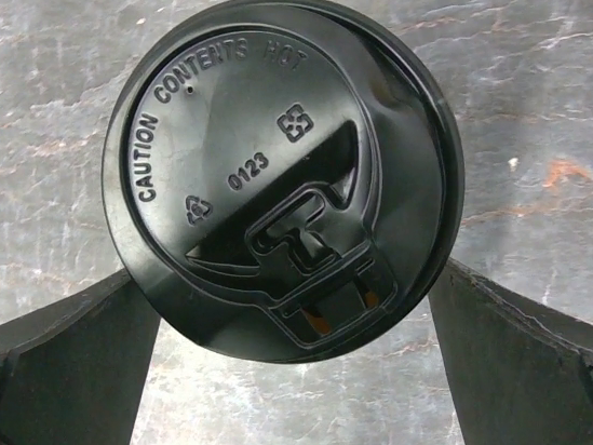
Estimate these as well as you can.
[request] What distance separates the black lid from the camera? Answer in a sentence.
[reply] It's roughly 101 mm from the lens.
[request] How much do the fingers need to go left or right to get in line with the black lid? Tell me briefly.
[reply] Close to 2 mm to the left.
